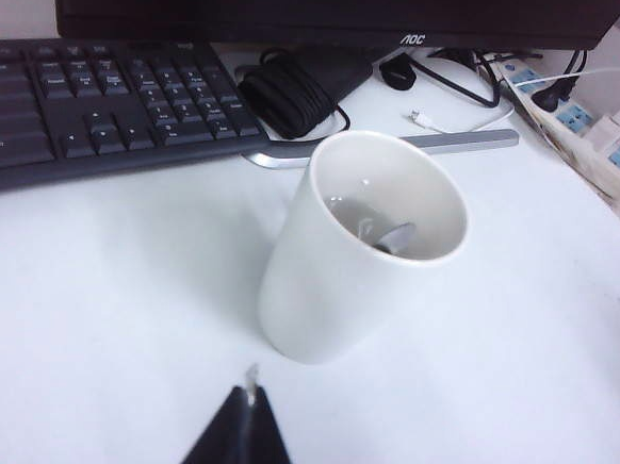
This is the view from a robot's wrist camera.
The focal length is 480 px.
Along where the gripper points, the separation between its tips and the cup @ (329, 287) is 11.1 cm.
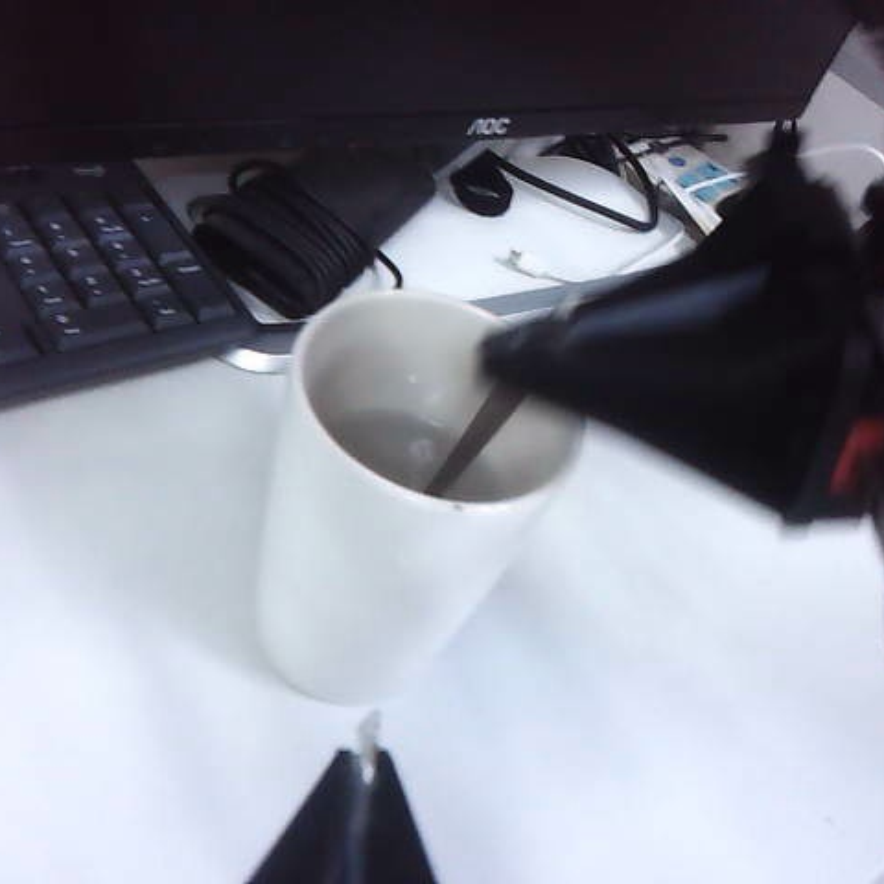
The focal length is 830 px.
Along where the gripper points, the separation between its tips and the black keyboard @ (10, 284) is 25.7 cm.
